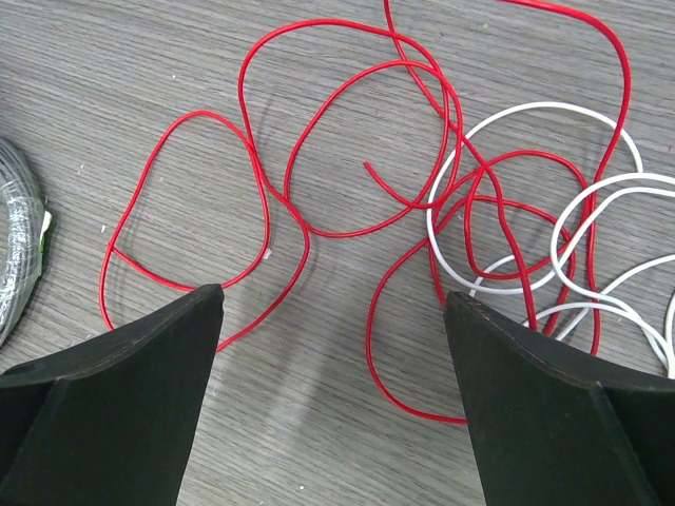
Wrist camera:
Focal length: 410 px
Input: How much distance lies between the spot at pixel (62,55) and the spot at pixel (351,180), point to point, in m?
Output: 0.160 meters.
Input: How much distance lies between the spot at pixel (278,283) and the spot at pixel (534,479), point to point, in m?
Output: 0.117 meters.
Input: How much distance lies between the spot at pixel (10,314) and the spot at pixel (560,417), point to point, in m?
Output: 0.218 meters.
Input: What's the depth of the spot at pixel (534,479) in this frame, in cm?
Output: 8.3 centimeters.
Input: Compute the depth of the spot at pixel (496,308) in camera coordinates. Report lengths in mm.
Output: 160 millimeters.
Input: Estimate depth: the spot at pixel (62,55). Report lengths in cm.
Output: 20.3 centimeters.
